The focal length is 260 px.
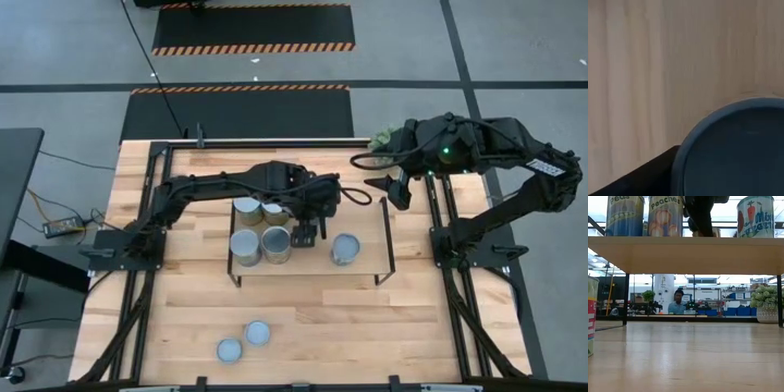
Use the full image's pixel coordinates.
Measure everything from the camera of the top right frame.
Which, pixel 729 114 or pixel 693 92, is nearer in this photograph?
pixel 729 114

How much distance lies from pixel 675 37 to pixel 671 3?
0.02m

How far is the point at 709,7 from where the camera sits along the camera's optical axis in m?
0.16

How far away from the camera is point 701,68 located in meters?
0.16

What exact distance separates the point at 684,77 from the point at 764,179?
0.09 meters

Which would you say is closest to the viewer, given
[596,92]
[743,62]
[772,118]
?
[772,118]

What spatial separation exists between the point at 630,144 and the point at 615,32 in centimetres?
14.1

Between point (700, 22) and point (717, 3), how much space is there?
1.5cm

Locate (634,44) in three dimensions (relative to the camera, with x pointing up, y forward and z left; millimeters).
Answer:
(65, 346, 60)

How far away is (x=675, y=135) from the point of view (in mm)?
165

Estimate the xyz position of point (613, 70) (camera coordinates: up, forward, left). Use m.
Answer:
(0.034, 0.354, 0.087)

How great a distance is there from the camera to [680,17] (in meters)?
0.17

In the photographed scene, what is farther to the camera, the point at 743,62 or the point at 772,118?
the point at 743,62

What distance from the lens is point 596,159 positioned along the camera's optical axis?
0.35 m

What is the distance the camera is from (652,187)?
7.3 cm

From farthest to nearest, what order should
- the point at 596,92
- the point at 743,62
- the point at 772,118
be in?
the point at 596,92, the point at 743,62, the point at 772,118

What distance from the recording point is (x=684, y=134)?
6.42 inches

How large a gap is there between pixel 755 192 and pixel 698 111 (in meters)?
0.08

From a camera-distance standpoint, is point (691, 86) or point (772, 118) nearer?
point (772, 118)

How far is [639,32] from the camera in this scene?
344 millimetres

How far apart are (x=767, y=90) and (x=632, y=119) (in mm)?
227

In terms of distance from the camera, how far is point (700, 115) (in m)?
0.16

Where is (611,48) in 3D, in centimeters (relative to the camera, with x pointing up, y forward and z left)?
(6.1, 35.6, 8.9)
